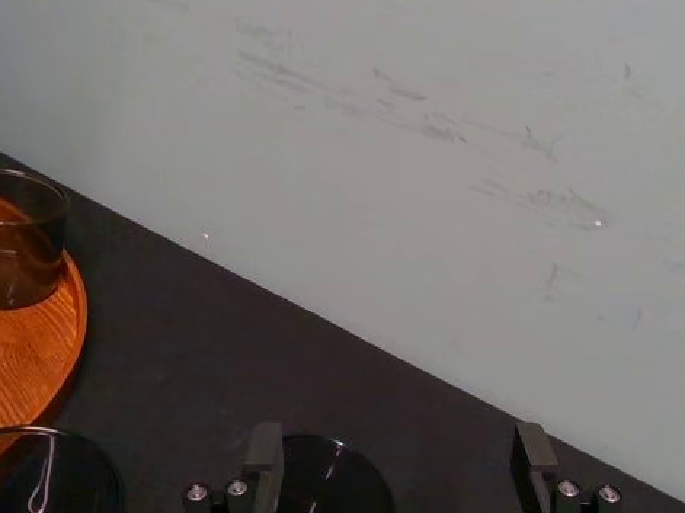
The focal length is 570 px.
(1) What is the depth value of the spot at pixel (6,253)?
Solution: 32.7 cm.
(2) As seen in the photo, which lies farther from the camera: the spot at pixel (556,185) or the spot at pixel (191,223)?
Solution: The spot at pixel (191,223).
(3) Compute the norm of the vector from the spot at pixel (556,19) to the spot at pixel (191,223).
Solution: 30.9 cm.
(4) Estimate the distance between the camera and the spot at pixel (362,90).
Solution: 39.1 cm.
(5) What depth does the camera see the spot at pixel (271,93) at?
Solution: 41.7 cm.
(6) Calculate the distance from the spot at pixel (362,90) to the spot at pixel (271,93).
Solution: 7.0 cm.
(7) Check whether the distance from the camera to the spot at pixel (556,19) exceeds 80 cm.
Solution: No.
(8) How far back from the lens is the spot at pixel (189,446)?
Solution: 30.0 cm.
